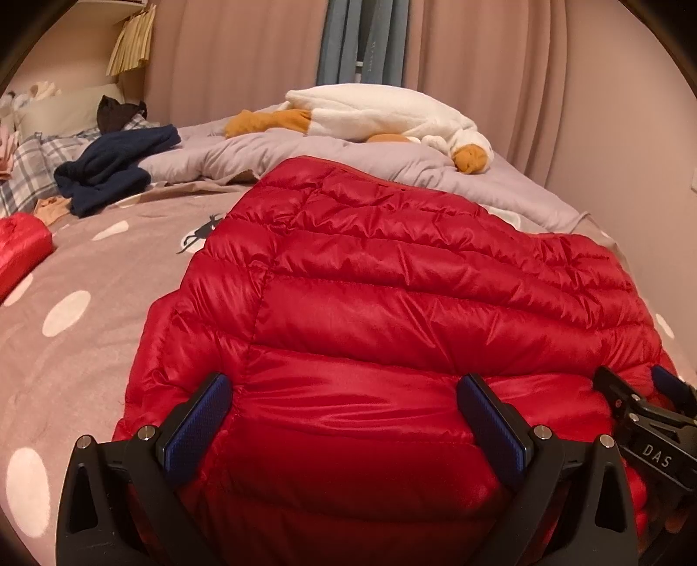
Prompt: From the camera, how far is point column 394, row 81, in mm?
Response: 842 mm.

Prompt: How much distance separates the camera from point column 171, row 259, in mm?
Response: 223 mm.

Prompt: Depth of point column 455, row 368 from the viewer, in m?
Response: 0.103 m.

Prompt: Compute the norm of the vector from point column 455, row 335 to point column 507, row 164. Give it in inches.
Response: 41.0 in.

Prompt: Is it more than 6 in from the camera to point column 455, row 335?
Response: Nope.

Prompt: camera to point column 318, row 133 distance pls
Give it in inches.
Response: 20.1 in.

